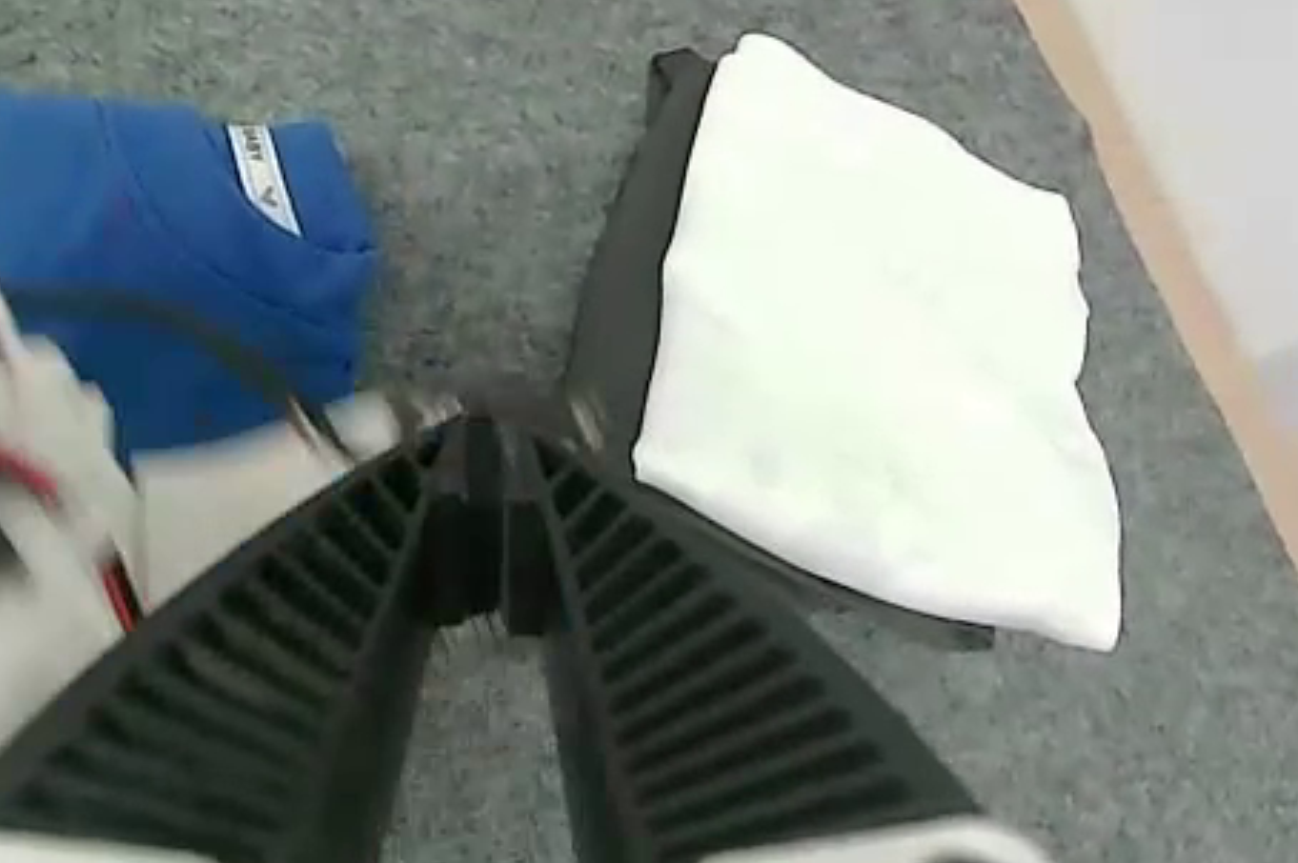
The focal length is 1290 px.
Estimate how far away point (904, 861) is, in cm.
7.5
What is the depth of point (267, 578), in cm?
10.5
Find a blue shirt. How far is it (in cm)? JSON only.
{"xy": [75, 261], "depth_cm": 31.8}
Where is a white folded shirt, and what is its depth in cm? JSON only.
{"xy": [876, 341], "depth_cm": 39.1}
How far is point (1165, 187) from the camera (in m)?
0.548
